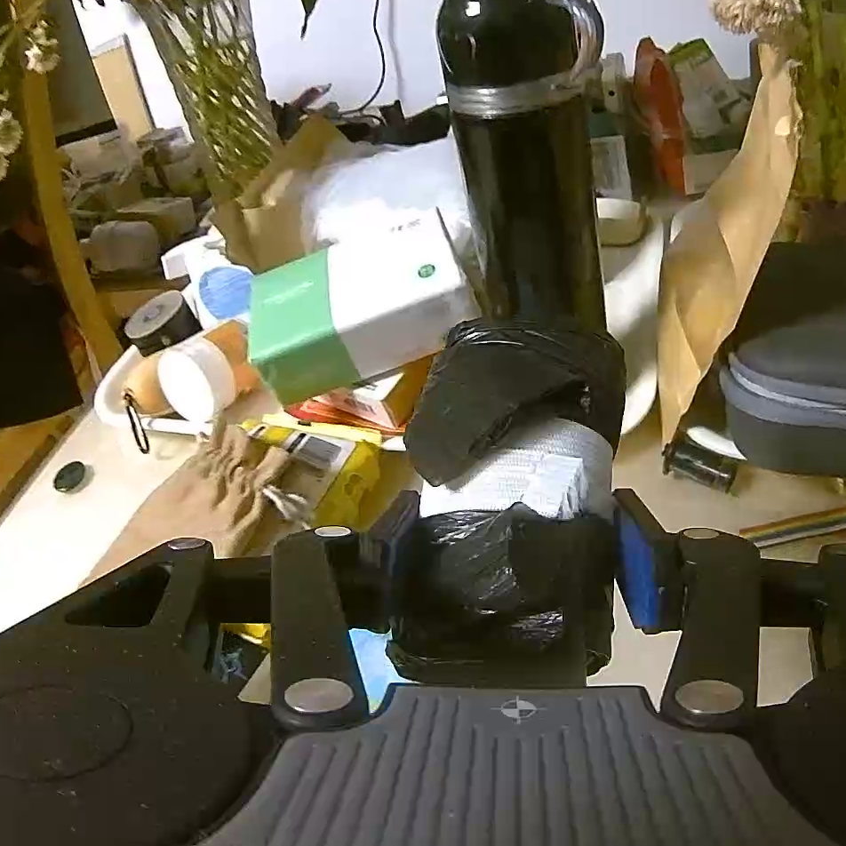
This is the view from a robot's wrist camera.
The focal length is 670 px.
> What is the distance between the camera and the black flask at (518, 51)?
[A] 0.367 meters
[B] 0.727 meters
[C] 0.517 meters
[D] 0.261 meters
D
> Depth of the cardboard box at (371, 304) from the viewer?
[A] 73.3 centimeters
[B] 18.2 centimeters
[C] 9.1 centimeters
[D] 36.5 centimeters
D
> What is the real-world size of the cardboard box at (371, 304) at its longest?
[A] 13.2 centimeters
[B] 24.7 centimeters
A
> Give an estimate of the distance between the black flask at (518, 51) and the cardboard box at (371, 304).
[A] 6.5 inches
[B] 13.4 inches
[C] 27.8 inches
A
